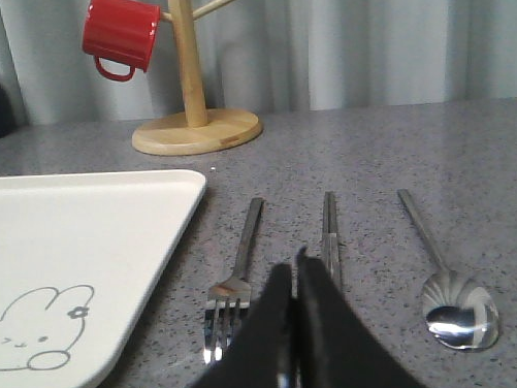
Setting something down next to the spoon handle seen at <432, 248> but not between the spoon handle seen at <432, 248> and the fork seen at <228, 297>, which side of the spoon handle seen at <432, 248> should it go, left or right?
right
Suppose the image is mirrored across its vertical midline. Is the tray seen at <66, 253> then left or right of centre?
right
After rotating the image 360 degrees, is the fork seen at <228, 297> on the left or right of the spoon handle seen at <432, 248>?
left
